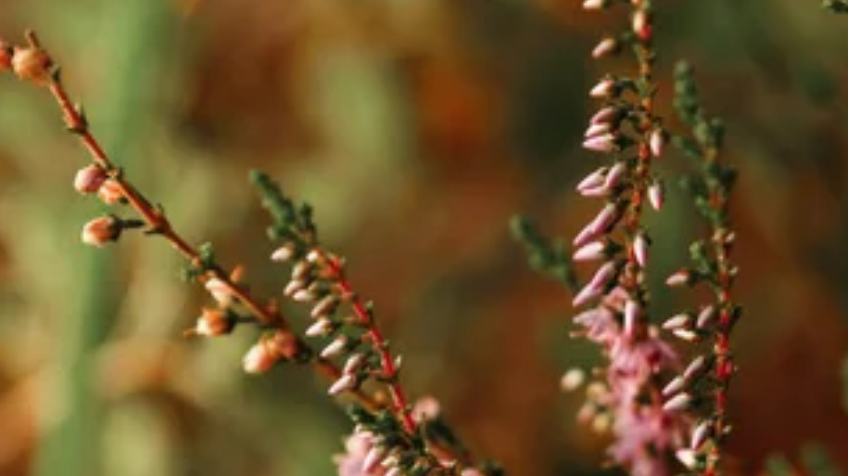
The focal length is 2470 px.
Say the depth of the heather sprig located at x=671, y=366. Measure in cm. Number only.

21.8

